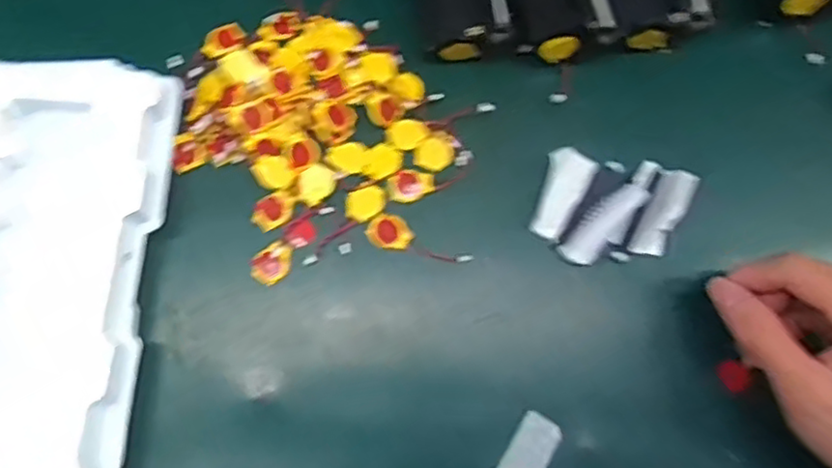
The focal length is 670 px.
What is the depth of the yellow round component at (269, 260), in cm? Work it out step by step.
Edges: (272, 242), (272, 285)
Physical span ≈ 2.6 cm
Span in pixels = 285 − 242 = 43 px
Distance from the camera = focal length × physical span ÷ span in pixels = 670 × 2.6 ÷ 43 = 40.5 cm
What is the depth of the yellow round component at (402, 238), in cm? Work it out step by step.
Edges: (365, 235), (473, 257)
Physical span ≈ 6.7 cm
Span in pixels = √((473 − 365)² + (257 − 235)²) = 110 px
Distance from the camera = focal length × physical span ÷ span in pixels = 670 × 6.7 ÷ 110 = 40.8 cm
